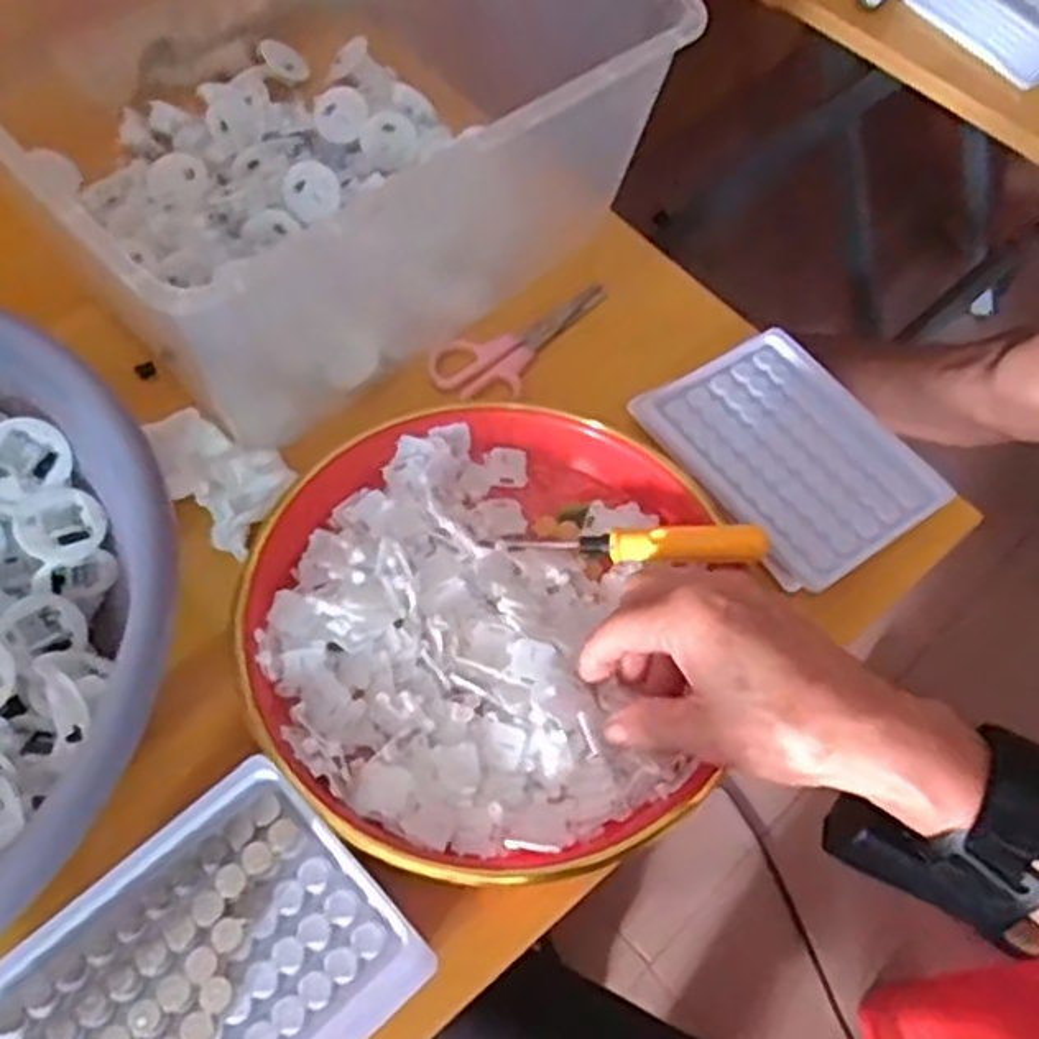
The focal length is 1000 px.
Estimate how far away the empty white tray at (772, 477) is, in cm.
49.6
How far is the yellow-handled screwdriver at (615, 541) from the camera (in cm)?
45.6
